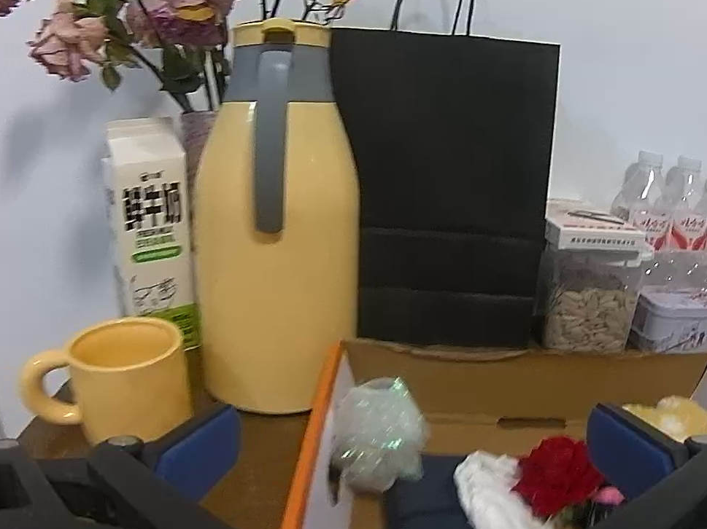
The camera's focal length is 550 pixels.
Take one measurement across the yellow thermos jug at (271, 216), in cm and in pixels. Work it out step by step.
Real span: about 13.0 cm
Edges: (195, 216), (357, 216)
Apparent span = 357 - 195 = 162 px
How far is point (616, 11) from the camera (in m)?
0.592
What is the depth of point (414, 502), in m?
0.302
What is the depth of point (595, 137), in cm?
64.2
